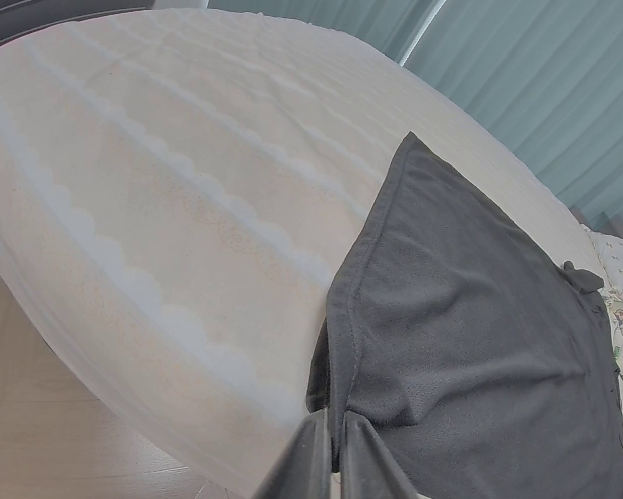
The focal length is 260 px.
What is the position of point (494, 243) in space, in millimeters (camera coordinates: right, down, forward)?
(217, -12, 270)

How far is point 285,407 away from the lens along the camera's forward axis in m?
0.11

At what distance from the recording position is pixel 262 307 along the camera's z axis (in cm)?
13.2

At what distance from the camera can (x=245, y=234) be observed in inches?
6.17

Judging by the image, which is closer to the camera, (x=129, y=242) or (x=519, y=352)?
(x=129, y=242)

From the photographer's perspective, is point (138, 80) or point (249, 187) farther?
point (138, 80)

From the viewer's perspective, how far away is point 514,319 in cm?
19.9

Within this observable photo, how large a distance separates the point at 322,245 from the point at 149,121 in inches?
6.87

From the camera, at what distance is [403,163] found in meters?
0.29

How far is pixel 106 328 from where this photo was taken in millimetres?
108

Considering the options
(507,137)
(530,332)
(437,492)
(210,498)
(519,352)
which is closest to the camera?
(437,492)

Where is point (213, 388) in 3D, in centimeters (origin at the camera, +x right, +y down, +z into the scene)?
(-4.6, 6.2, 10.5)

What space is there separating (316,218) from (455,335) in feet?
0.42

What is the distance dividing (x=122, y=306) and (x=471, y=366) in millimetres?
207

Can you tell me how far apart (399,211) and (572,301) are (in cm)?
35.5

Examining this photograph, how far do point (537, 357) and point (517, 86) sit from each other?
1.65m

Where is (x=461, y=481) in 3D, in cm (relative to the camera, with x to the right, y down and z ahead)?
(8.1, 12.5, 9.5)

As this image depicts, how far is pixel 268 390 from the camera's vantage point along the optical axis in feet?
0.36

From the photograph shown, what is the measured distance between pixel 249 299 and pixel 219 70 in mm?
309

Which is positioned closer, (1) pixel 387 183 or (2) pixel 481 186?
(1) pixel 387 183

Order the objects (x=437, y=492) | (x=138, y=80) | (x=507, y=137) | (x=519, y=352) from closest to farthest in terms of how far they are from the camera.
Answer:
(x=437, y=492)
(x=519, y=352)
(x=138, y=80)
(x=507, y=137)

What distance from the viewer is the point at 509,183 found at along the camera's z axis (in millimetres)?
570

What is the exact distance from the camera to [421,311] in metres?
0.16
